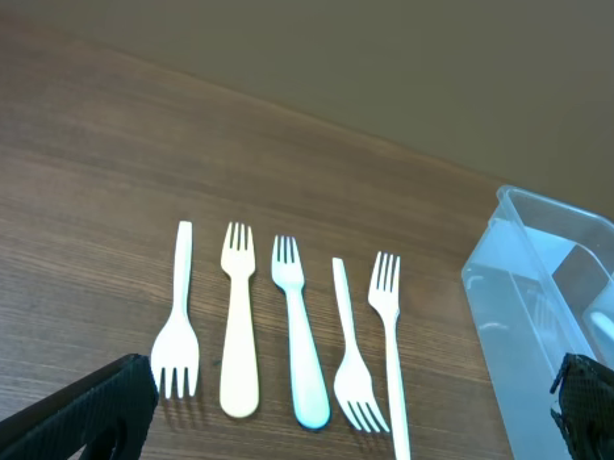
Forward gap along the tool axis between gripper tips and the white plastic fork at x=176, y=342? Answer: 13.0cm or so.
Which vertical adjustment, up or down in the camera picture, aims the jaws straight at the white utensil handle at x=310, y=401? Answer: Down, as the camera sees it.
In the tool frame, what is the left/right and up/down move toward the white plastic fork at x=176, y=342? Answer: The gripper should go 11.1cm left and 10.6cm down.
